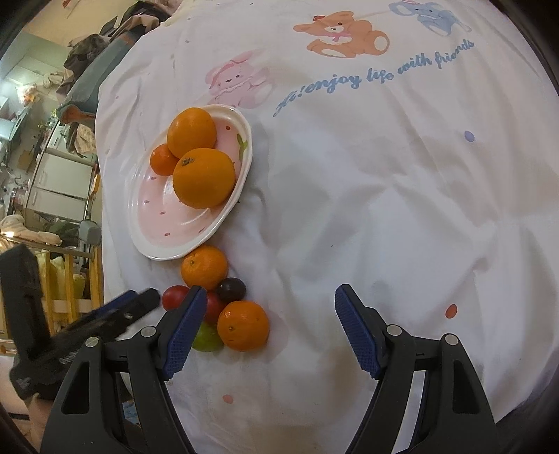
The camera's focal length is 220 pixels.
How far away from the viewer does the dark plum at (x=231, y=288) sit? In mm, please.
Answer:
176 mm
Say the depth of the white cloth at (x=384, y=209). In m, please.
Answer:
0.139 m
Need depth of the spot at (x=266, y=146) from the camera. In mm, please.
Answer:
189 mm
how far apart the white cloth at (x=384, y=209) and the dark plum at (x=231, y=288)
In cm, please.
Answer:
13.7 cm
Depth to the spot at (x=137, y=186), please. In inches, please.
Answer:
10.2 in
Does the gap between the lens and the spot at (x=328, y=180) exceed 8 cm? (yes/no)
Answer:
yes
